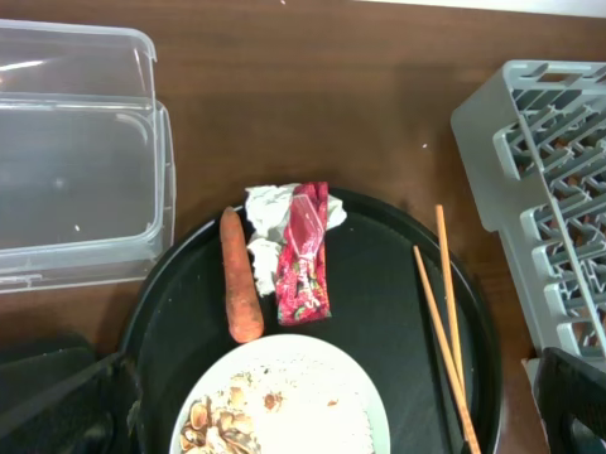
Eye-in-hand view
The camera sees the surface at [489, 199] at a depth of 18.4 inches.
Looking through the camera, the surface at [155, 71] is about 18.5 inches away.
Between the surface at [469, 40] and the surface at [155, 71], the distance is 17.1 inches.
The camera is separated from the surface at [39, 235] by 15.3 inches.
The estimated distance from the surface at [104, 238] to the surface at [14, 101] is 6.5 inches.
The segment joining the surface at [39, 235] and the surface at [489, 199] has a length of 18.3 inches.
